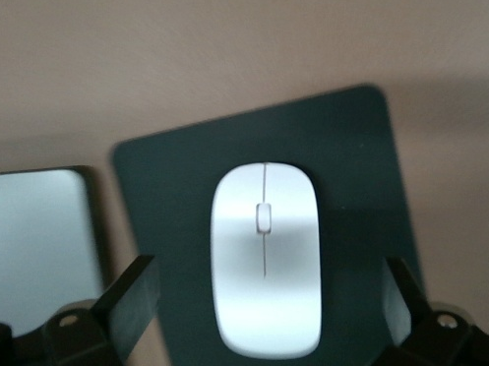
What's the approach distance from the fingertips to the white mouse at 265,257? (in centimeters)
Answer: Looks like 3.5 cm.
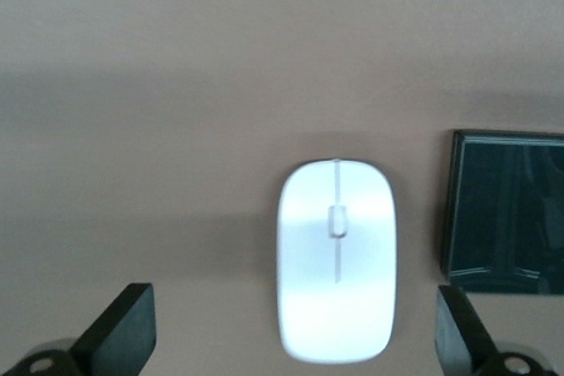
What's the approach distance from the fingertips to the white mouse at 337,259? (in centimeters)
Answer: Looks like 6.3 cm.
